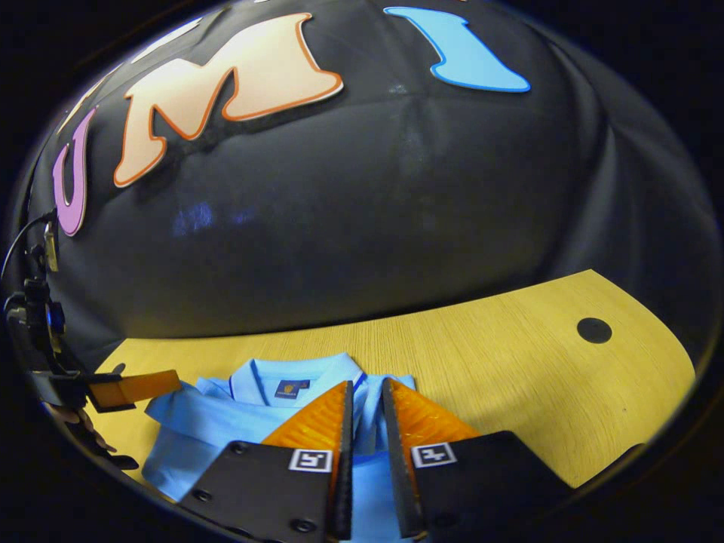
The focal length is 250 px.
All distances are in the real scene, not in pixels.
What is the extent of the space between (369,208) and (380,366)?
7.95 inches

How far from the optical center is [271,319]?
32.8 cm

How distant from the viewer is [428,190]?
26.2 centimetres

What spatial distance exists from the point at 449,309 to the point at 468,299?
4.6 cm

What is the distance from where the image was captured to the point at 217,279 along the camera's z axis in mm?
291

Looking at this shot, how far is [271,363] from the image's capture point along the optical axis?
27.6 centimetres

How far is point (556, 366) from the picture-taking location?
16.6 cm

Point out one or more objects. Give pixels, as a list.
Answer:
- shirt (212,422)

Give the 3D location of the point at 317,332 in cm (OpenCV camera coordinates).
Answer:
(-6.4, 9.9, 32.8)

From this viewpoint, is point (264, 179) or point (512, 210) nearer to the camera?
point (264, 179)

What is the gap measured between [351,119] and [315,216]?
13.7cm

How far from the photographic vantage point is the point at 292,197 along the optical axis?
0.254 metres

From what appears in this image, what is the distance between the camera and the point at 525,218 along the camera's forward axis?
11.20 inches

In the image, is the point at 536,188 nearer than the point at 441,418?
No

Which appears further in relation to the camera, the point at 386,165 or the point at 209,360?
the point at 209,360

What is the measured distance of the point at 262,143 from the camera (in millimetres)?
222

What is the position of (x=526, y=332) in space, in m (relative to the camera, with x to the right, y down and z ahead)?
(0.194, 0.079, 0.226)

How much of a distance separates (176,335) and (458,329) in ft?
1.571
